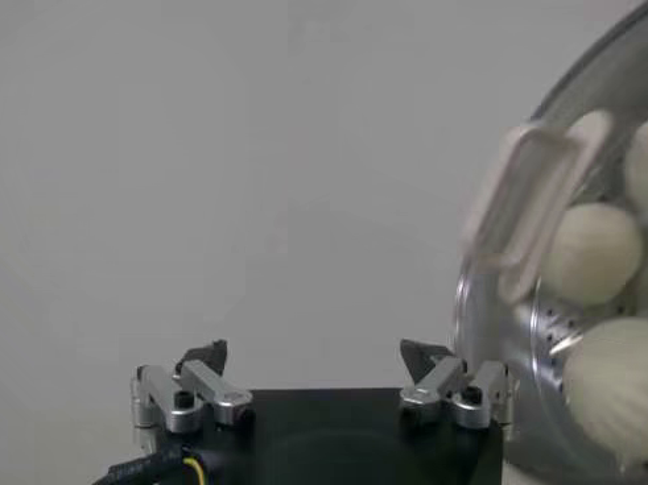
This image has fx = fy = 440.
The point at x=73, y=177 is less than 85 cm from camera, true? Return a boolean.
Answer: true
Give the depth of the point at x=469, y=23 relative to the camera. In centimeters, please. No need to be exact.
Answer: 56 cm
Straight-line distance, the point at x=333, y=210 to the point at x=469, y=23? In centimeters, please. No need to be exact.
Answer: 29 cm
The point at x=496, y=210: more than 80 cm from the lens or not? Return a boolean.
Answer: false
